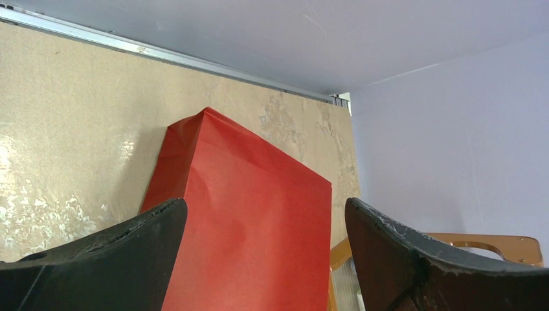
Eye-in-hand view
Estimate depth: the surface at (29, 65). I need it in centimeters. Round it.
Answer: approximately 24 cm
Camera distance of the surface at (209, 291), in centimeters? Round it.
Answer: approximately 24 cm
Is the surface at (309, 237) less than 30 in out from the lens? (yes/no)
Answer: yes
